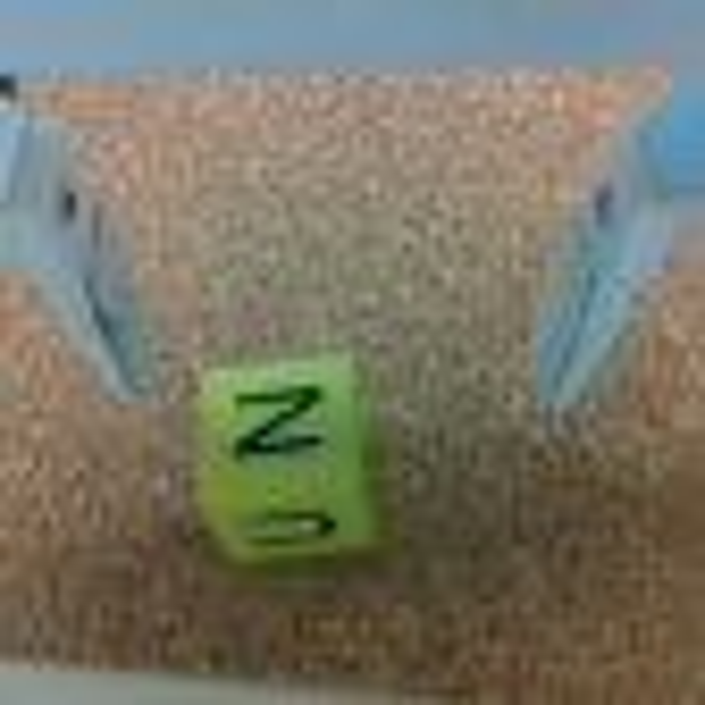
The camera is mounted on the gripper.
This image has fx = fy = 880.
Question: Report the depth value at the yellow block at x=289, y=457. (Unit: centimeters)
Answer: 19.0 cm.

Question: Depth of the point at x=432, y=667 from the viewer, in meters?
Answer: 0.194 m.

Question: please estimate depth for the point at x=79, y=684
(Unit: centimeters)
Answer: 21.3 cm.

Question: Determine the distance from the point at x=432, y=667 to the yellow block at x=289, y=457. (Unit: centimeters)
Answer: 5.6 cm.

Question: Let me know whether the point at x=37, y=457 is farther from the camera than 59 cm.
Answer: No.

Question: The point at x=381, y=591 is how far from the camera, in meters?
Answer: 0.205 m.

